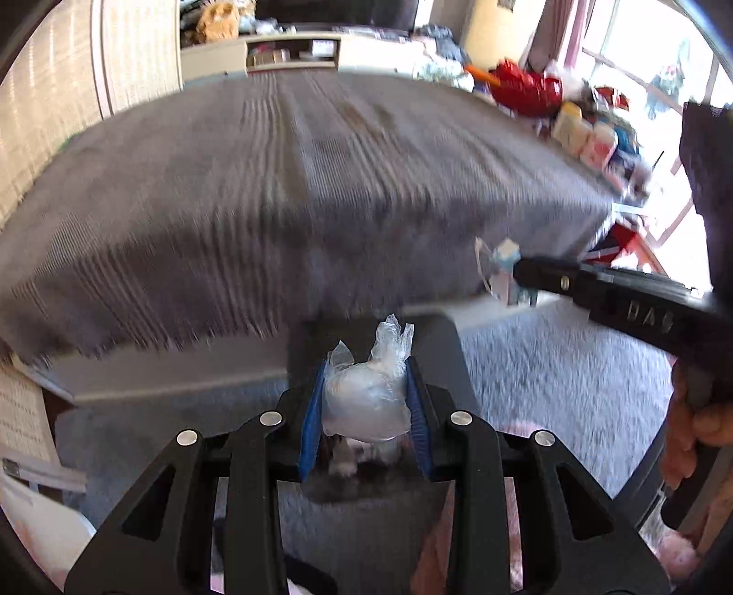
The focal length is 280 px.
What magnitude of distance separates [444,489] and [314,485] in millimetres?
315

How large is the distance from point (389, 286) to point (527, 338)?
50.4cm

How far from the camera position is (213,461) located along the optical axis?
2.32 inches

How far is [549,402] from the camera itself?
514 millimetres

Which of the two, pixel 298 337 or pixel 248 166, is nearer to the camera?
pixel 248 166

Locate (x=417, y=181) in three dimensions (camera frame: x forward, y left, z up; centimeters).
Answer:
(20.9, -4.0, 9.0)

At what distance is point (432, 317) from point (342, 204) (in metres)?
0.189

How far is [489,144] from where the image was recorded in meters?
0.303

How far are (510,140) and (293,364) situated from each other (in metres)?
0.424

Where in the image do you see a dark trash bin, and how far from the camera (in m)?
(439, 338), 0.311 m

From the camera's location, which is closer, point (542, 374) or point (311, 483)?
point (311, 483)

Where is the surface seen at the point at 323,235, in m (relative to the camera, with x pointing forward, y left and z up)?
(0.200, 0.031, 0.043)

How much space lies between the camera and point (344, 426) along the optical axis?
109 mm

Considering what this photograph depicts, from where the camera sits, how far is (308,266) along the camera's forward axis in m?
0.221

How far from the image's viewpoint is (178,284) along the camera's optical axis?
0.607 feet

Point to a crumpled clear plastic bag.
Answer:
(366, 397)

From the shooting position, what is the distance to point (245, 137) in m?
0.228

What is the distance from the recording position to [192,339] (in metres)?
0.248

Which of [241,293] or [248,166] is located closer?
[248,166]
